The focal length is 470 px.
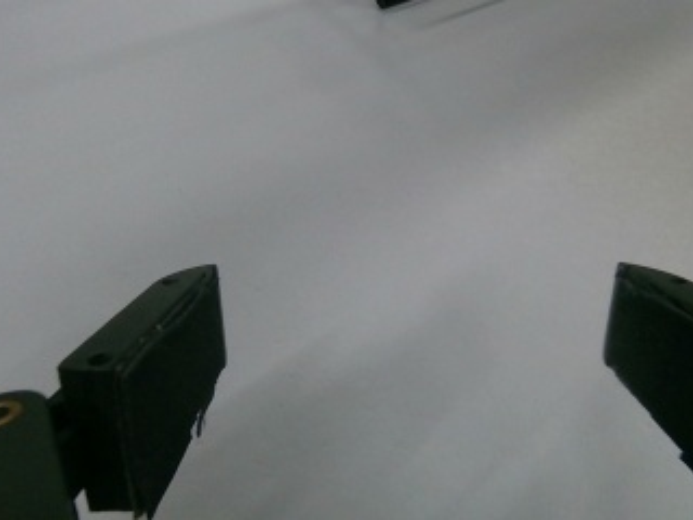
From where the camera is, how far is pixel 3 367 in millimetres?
129

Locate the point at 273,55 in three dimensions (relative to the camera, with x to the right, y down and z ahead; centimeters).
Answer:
(-3.3, -9.4, 21.7)

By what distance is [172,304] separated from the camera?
7.9cm

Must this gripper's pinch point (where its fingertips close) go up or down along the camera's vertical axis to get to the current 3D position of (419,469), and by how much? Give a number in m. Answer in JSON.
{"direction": "down", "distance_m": 0.046}

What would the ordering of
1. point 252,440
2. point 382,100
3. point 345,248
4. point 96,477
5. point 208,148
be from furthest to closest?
point 382,100 → point 208,148 → point 345,248 → point 252,440 → point 96,477

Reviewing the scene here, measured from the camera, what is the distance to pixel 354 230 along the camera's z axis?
0.161m

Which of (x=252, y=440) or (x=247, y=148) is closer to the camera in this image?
(x=252, y=440)

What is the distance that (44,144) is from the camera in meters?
0.177

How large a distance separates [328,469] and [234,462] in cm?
2.3

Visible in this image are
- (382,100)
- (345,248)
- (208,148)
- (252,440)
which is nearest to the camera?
(252,440)

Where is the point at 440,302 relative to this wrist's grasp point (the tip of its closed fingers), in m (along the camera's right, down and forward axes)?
(0.016, 0.006, 0.034)

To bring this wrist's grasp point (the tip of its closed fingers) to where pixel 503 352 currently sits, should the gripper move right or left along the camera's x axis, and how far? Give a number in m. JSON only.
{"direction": "right", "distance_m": 0.033}

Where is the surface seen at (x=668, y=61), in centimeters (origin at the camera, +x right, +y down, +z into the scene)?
(16.6, -10.2, 23.4)

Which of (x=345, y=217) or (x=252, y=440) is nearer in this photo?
(x=252, y=440)

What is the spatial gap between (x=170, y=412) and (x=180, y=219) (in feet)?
0.321

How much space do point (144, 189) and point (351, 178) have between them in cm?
7.4

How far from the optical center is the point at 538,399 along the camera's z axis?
0.130 metres

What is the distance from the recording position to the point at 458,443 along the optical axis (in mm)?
123

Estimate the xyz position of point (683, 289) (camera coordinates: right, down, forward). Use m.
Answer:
(0.057, 0.005, 0.077)

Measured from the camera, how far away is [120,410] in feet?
0.206

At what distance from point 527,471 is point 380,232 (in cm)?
8.4

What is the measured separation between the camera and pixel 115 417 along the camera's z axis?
63 mm

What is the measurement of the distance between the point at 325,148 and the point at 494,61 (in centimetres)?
10.4

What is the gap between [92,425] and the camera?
0.064 metres

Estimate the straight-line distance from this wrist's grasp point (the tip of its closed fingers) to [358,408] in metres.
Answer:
0.037

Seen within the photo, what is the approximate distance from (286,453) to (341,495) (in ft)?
0.055

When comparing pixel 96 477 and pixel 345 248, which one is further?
pixel 345 248
